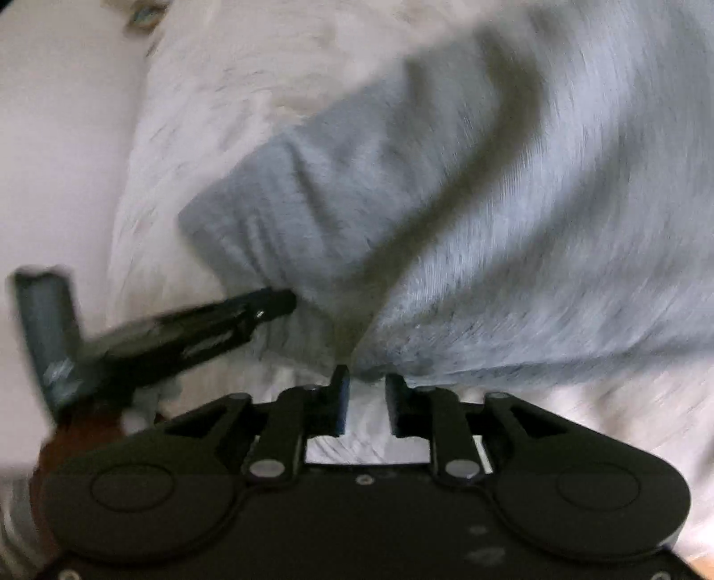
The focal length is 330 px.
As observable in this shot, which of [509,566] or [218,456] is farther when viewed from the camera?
[218,456]

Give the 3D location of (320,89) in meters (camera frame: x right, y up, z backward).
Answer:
(-0.032, 0.158, -0.199)

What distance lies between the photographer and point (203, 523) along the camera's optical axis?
39mm

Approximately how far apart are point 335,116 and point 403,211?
0.277 feet

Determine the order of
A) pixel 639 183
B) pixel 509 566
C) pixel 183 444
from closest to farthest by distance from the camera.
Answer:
pixel 509 566 → pixel 183 444 → pixel 639 183

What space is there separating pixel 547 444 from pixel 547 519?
2.3cm

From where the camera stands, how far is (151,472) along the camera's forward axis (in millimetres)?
48

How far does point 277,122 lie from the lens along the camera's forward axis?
225 mm

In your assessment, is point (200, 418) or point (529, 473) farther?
point (200, 418)

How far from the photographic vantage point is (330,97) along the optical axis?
0.193 metres

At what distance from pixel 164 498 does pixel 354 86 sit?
0.226 meters

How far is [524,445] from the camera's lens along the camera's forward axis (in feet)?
0.199

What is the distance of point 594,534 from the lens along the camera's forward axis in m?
0.033

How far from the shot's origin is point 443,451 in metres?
0.062

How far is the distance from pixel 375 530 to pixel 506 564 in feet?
0.066

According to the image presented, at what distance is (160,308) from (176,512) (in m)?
0.402

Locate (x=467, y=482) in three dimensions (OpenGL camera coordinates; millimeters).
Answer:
(18, -31, -52)

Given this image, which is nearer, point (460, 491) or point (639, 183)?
point (460, 491)

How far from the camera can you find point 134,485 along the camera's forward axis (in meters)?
0.044

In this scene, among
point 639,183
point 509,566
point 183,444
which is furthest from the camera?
point 639,183

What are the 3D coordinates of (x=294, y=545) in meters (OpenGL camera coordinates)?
(-0.010, -0.034, -0.038)

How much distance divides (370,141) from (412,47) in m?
0.071

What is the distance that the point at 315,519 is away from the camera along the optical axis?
4.4 centimetres
